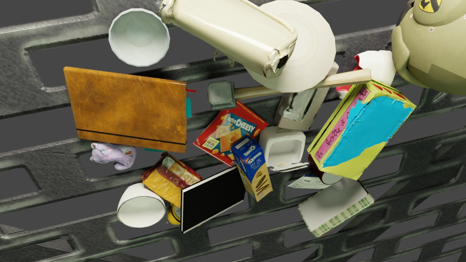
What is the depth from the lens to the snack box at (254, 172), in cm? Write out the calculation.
Edges: (242, 137), (263, 197)
Actual size across the line of sight ≈ 16.0 cm
Size in pixels = √((263 − 242)² + (197 − 137)²) = 64 px
Focal length ≈ 330 px
Distance from the camera = focal length × actual size ÷ size in pixels = 330 × 16.0 ÷ 64 = 82.5 cm
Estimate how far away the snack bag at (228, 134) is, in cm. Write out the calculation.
Edges: (251, 110), (211, 155)
Actual size across the line of sight ≈ 14.4 cm
Size in pixels = √((251 − 211)² + (155 − 110)²) = 60 px
Distance from the camera = focal length × actual size ÷ size in pixels = 330 × 14.4 ÷ 60 = 79.2 cm
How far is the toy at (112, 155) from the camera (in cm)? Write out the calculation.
Edges: (91, 152), (135, 158)
Actual size across the line of sight ≈ 10.1 cm
Size in pixels = √((135 − 91)² + (158 − 152)²) = 44 px
Distance from the camera = focal length × actual size ÷ size in pixels = 330 × 10.1 ÷ 44 = 75.8 cm
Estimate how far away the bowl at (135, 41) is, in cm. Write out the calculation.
Edges: (108, 37), (169, 37)
Actual size across the line of sight ≈ 11.3 cm
Size in pixels = 169 − 108 = 61 px
Distance from the camera = focal length × actual size ÷ size in pixels = 330 × 11.3 ÷ 61 = 61.1 cm
